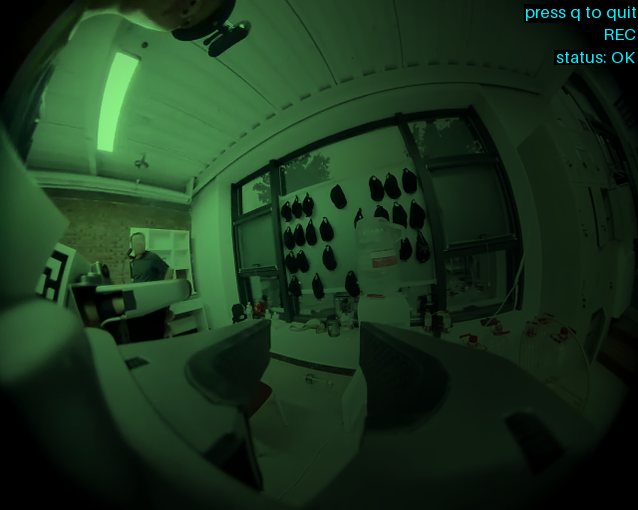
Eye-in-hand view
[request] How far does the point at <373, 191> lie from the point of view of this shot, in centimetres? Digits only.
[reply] 139
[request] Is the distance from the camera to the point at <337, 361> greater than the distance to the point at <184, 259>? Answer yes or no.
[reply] no
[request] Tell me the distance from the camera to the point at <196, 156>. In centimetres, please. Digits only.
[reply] 169
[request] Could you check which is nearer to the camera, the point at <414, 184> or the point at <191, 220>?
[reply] point at <414, 184>
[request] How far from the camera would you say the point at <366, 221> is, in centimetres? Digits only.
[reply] 87
